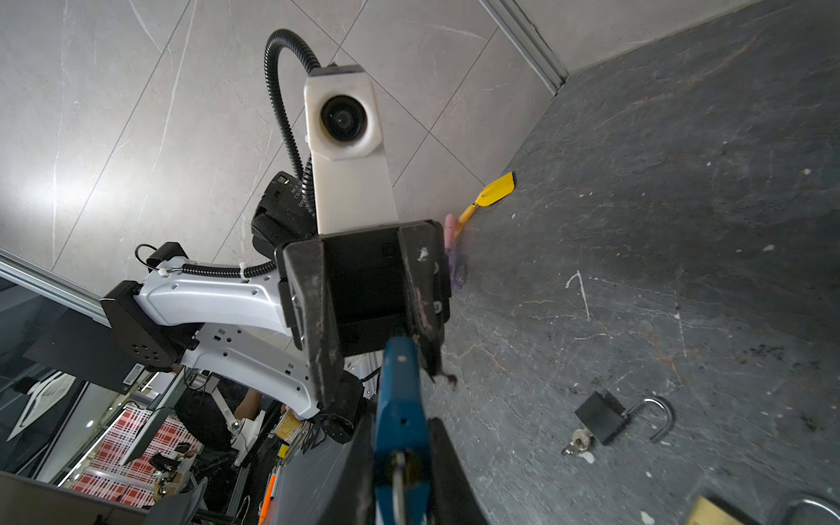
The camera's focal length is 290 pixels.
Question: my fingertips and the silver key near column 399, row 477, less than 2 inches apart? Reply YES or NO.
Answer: YES

